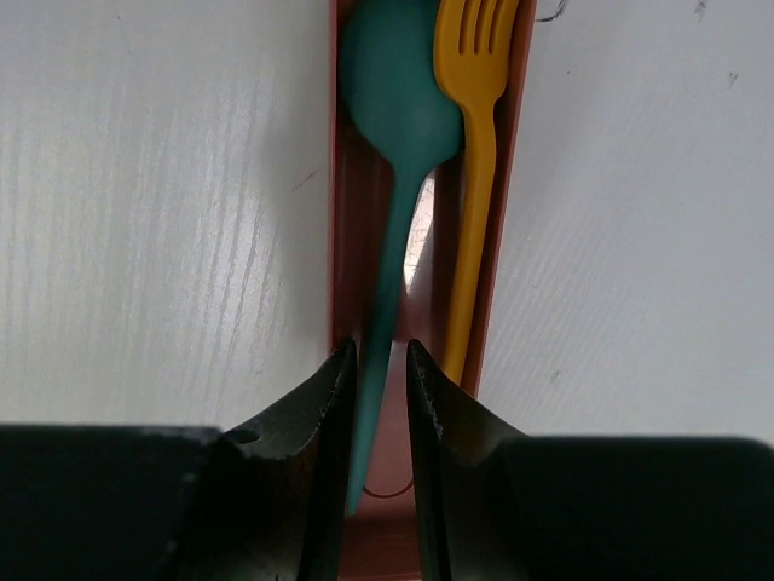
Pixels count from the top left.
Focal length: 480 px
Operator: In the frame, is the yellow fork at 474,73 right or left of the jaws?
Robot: right
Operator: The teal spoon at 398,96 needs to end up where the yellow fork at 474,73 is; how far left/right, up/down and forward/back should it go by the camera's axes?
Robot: 2 cm to the right, then 1 cm up, then 0 cm back
